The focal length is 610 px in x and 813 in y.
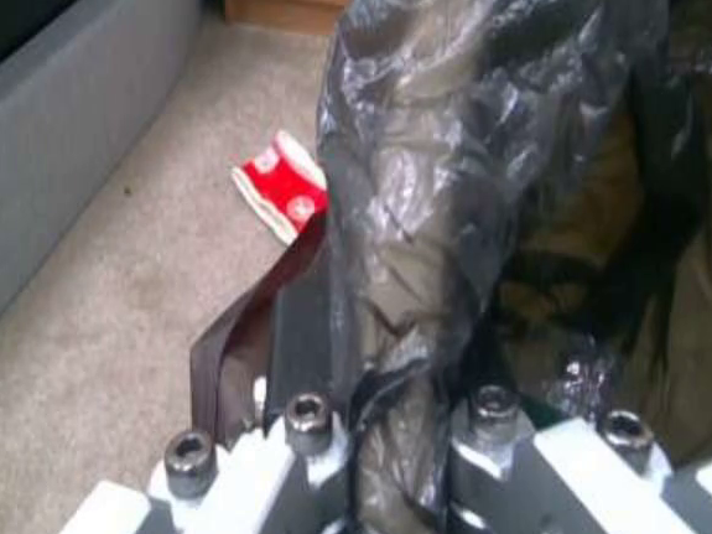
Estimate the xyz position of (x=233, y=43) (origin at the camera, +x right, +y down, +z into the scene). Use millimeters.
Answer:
(-230, -313, 1108)

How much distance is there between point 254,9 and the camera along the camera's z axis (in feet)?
3.746

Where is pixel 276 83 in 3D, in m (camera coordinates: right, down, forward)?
(-0.140, -0.241, 1.045)

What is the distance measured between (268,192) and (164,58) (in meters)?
0.275

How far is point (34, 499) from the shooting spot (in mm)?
532

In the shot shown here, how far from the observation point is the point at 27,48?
2.105 feet

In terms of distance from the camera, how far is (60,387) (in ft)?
2.001

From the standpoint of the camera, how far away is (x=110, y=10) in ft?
2.463

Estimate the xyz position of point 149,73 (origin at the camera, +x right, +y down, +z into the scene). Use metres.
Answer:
(-0.311, -0.218, 0.882)

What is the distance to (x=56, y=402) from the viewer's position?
0.596 meters

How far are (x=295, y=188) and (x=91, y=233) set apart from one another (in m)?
0.270

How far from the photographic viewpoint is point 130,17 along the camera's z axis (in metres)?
0.806

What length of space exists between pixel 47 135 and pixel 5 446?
273 mm

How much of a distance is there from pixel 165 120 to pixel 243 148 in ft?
0.451

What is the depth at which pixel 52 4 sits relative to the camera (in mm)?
669

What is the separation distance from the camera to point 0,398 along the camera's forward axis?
59.3cm

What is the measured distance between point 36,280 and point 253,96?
43.7 centimetres
